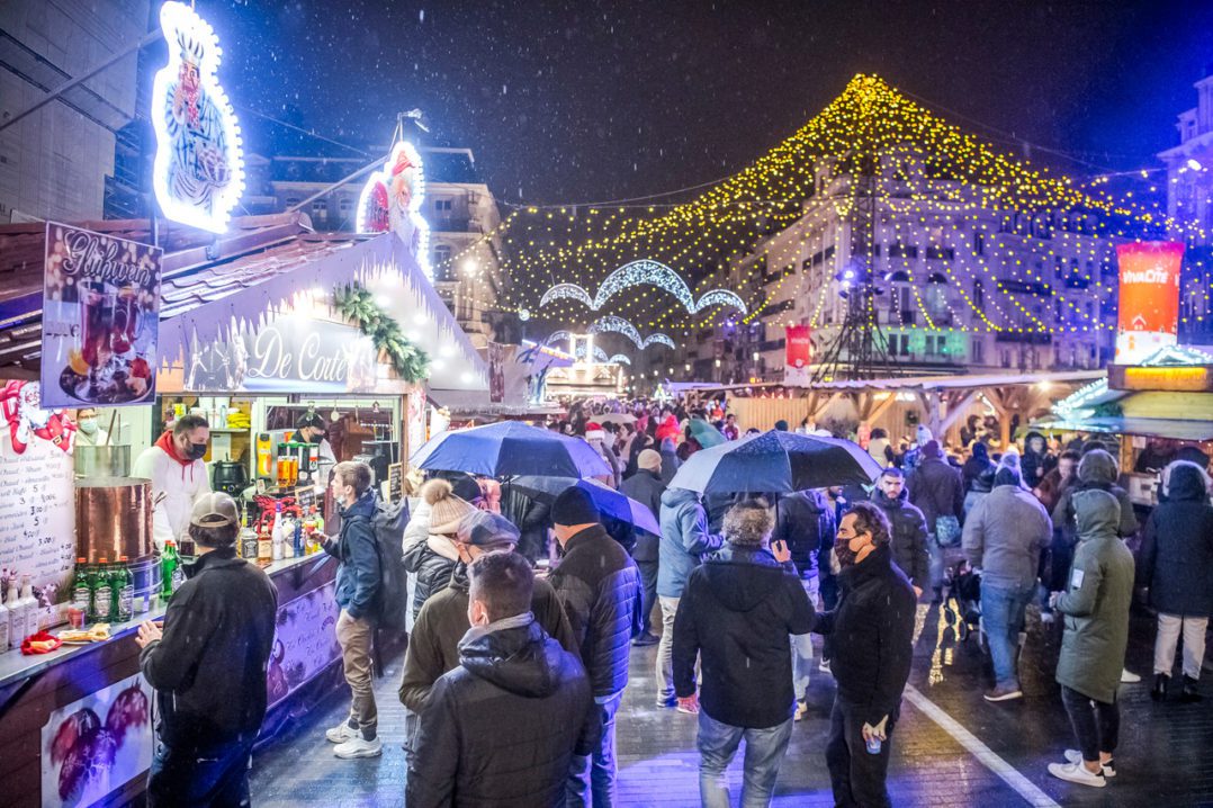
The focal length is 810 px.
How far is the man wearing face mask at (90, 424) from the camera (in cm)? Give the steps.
Edge pixels: (92, 407), (92, 445)
True size ≈ 26.7 cm
Apparent size = 445 − 407 = 38 px
Depth = focal length × true size ÷ apparent size = 810 × 26.7 ÷ 38 = 569.1 cm
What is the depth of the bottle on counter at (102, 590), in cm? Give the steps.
Edge pixels: (103, 564), (101, 622)
True size ≈ 31.5 cm
Apparent size = √((103 − 101)² + (622 − 564)²) = 58 px
Depth = focal length × true size ÷ apparent size = 810 × 31.5 ÷ 58 = 439.9 cm
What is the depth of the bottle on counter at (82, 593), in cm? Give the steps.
Edge pixels: (85, 564), (84, 620)
True size ≈ 30.8 cm
Apparent size = √((85 − 84)² + (620 − 564)²) = 56 px
Depth = focal length × true size ÷ apparent size = 810 × 30.8 ÷ 56 = 445.5 cm
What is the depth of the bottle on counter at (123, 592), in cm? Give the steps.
Edge pixels: (122, 563), (121, 622)
True size ≈ 32.8 cm
Apparent size = √((122 − 121)² + (622 − 563)²) = 59 px
Depth = focal length × true size ÷ apparent size = 810 × 32.8 ÷ 59 = 450.3 cm
